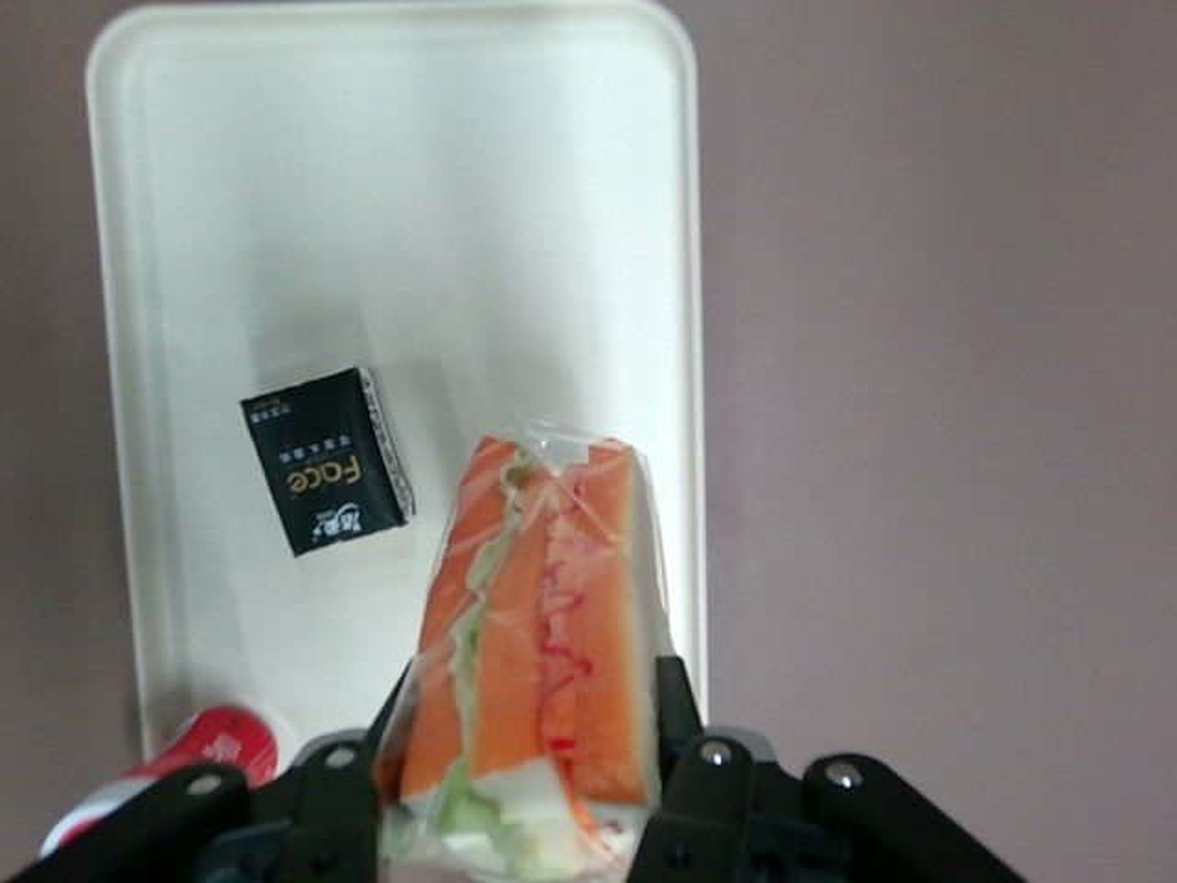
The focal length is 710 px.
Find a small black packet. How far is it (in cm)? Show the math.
Position in the image: (330, 462)
Edges: (302, 383), (356, 538)
Span in pixels = sqrt((356 - 302)^2 + (538 - 383)^2) = 164 px
Physical span ≈ 7.1 cm
Distance from the camera = focal length * physical span / span in pixels = 710 * 7.1 / 164 = 30.7 cm
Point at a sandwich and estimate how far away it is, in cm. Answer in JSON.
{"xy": [539, 628], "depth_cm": 12.7}
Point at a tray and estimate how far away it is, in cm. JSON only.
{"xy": [407, 221], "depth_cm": 32.3}
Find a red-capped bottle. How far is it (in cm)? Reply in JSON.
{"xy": [214, 745], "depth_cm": 31.4}
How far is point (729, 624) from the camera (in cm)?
34.5
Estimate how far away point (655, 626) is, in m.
0.148
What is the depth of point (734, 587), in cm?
34.3
